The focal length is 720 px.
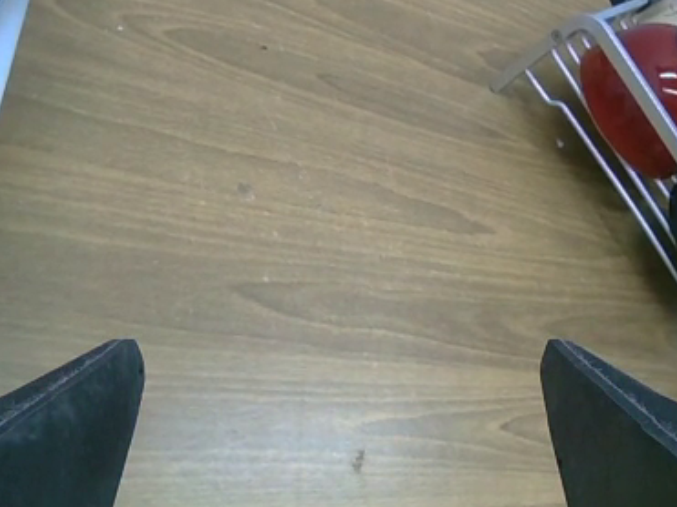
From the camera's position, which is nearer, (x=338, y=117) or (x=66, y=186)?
(x=66, y=186)

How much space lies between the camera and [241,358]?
1.139ft

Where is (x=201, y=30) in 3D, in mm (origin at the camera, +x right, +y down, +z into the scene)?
(-77, -127, 411)

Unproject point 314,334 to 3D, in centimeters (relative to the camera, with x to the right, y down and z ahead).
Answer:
(-1.2, 4.2, 37.3)

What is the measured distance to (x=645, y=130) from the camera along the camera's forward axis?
470mm

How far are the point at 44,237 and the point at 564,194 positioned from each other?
0.363 m

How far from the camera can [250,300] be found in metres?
0.362

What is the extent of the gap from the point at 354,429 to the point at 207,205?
0.137 metres

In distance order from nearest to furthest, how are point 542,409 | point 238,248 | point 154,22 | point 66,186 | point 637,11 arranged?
1. point 66,186
2. point 238,248
3. point 154,22
4. point 542,409
5. point 637,11

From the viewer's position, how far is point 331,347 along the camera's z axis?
1.229ft

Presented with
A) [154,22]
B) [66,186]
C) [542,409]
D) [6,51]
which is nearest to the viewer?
[6,51]

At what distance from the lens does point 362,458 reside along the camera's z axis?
1.179 feet

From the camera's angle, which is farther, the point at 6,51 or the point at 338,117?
the point at 338,117

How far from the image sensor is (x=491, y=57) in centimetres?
54.4

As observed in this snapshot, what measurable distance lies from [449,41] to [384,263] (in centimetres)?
20.3

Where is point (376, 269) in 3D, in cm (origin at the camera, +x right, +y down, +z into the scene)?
(2.2, 0.9, 41.0)

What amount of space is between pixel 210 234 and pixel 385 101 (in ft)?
0.543

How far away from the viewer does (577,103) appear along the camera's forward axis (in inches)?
22.58

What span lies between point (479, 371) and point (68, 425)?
33.1 centimetres

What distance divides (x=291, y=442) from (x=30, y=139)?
0.187 meters

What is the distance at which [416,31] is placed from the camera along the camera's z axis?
20.08 inches

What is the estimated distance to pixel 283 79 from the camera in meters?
0.428

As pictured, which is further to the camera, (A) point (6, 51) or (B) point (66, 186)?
(B) point (66, 186)
